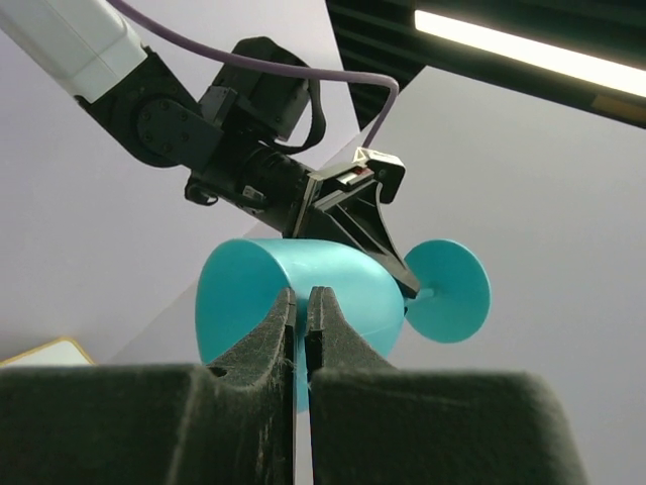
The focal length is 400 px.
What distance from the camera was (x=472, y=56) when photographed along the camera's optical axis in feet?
6.385

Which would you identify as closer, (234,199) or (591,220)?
(234,199)

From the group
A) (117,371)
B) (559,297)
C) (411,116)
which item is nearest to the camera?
(117,371)

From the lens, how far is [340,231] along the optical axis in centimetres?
25.5

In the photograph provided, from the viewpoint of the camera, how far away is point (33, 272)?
635mm

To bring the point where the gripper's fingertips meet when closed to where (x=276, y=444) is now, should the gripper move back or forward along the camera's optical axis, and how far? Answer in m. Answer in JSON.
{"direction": "back", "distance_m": 0.090}

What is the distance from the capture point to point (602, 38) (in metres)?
1.522

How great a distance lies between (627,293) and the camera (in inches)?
24.74

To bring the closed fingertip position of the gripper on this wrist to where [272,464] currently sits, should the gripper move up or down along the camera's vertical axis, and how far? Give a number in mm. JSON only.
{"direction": "down", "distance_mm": 18}

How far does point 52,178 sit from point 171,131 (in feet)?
1.457

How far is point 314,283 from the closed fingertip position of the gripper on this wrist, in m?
0.009

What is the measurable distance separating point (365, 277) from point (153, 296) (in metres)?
0.760

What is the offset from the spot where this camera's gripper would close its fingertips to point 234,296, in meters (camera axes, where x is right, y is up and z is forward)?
(-0.033, -0.005, 0.026)

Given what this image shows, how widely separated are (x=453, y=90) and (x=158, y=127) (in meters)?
0.880

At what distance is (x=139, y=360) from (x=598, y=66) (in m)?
1.857

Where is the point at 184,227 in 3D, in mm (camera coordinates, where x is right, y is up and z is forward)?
(-284, 33, 801)

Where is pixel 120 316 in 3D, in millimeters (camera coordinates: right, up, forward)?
(-414, -146, 799)

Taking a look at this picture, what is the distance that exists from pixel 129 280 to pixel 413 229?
22.40 inches

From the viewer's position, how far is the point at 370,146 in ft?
3.122

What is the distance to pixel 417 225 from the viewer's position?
80.5 cm

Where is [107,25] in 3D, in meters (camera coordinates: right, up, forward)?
(-0.128, 0.129, 0.232)

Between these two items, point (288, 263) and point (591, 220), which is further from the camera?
point (591, 220)

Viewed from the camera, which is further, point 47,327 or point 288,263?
point 47,327

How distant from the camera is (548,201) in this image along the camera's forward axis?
0.748 meters

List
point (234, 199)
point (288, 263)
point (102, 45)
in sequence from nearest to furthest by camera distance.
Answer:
point (288, 263)
point (102, 45)
point (234, 199)

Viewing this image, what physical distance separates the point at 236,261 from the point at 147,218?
0.635 meters

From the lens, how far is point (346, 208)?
0.960 feet
